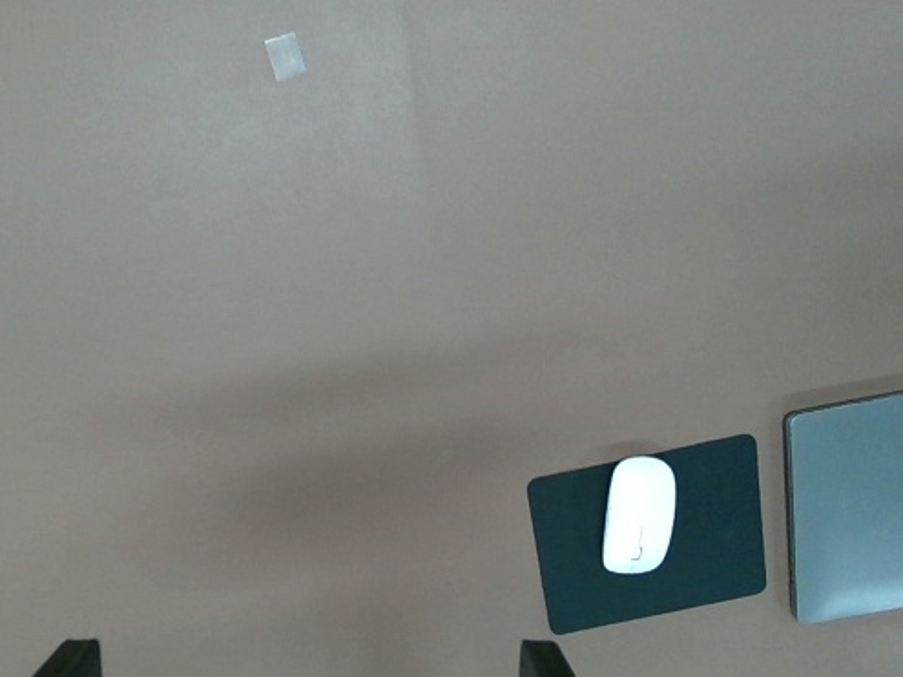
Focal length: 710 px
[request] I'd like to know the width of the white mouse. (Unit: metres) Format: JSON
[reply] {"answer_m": 0.06}
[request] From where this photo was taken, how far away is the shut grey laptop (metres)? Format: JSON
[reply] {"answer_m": 0.63}
